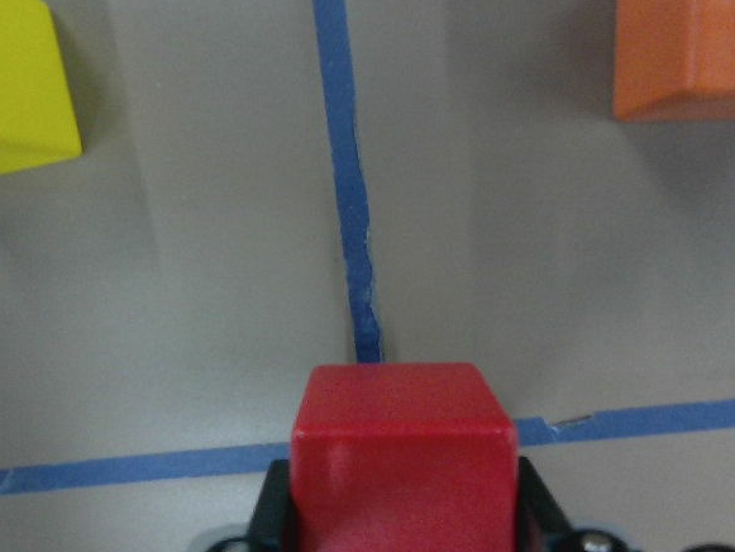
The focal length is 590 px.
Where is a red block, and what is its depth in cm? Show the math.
Position in the image: (404, 461)
Edge pixels: (291, 472), (515, 472)
Span in the image = 515 - 291 = 224 px
Real span ~ 5.0 cm
Depth = focal length * real span / span in the image = 590 * 5.0 / 224 = 13.2 cm
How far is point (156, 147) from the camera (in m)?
0.192
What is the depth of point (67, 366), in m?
0.206
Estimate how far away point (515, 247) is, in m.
0.187
